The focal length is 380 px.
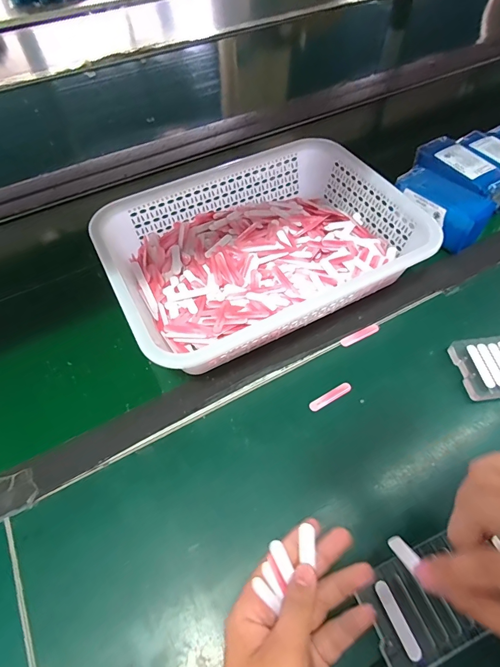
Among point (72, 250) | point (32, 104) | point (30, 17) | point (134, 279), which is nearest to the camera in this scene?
point (134, 279)

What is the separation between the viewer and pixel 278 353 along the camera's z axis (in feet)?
1.412

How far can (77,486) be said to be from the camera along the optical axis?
0.354 metres

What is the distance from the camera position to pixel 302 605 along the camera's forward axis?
254 millimetres

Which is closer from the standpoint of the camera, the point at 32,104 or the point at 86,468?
the point at 86,468

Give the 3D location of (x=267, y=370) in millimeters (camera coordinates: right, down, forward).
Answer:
(19, 41, 419)

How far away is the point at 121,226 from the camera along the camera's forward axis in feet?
1.607

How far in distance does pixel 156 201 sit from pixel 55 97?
1.811 ft

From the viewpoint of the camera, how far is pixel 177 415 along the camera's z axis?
39.3 cm

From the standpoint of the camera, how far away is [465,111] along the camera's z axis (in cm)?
159.1

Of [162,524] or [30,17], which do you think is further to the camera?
[30,17]

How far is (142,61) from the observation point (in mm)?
973

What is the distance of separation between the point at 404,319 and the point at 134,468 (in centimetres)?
34.5

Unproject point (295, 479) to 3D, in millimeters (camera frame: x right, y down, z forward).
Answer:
(43, 140, 362)

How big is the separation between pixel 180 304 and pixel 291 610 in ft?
1.056

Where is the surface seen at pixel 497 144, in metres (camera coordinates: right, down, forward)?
(0.370, -0.283, 0.567)

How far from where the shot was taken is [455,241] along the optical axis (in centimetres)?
50.4

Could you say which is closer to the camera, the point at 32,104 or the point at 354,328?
the point at 354,328

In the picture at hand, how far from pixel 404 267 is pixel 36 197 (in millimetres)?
569

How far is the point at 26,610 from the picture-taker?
0.998 feet

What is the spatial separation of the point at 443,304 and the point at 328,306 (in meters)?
0.157

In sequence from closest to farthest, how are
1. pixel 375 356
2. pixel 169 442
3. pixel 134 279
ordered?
pixel 169 442, pixel 375 356, pixel 134 279

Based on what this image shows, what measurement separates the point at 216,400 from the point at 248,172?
32.6 cm
